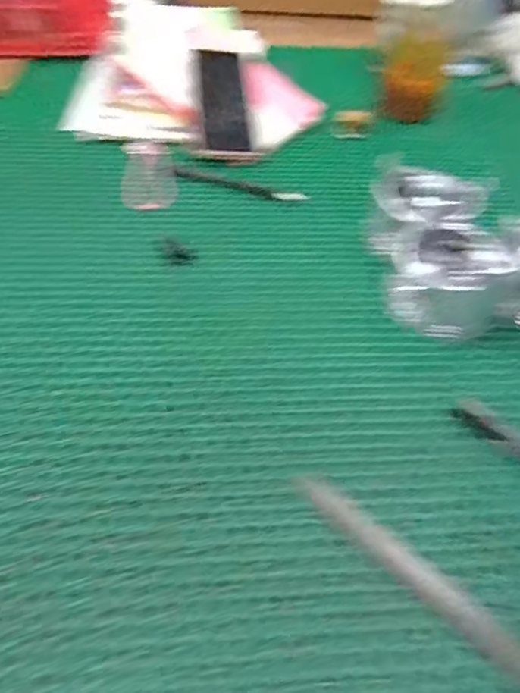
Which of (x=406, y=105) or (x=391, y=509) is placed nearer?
(x=391, y=509)

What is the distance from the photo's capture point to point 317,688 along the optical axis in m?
0.288

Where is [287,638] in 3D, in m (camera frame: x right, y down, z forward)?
(0.015, 0.162, 0.304)

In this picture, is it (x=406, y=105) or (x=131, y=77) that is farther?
(x=406, y=105)

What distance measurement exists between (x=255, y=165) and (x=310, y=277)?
17.1 centimetres

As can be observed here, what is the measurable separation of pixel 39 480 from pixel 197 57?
0.518 metres

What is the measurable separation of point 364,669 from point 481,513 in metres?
0.125

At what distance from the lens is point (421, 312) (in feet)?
1.465

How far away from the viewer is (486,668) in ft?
0.964

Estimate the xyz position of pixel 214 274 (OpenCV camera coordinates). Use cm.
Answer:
(-4.1, -6.4, 48.6)

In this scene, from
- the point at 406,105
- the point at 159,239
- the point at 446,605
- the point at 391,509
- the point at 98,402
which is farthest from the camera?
the point at 406,105

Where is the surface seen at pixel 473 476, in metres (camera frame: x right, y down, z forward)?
(0.144, 0.088, 0.371)

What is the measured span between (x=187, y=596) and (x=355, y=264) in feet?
1.051

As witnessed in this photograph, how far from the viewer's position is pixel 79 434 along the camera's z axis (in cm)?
37.7

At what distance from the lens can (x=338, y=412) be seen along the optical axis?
40.3cm

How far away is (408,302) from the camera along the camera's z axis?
0.449 metres

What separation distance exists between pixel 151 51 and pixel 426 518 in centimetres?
59.5

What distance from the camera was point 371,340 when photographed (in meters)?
0.447

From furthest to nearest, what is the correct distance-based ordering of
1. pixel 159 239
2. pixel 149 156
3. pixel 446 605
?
pixel 149 156, pixel 159 239, pixel 446 605

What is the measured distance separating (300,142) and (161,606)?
0.496 meters

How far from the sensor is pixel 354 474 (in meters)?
0.368

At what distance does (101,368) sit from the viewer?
41.6 cm

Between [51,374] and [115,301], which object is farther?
[115,301]
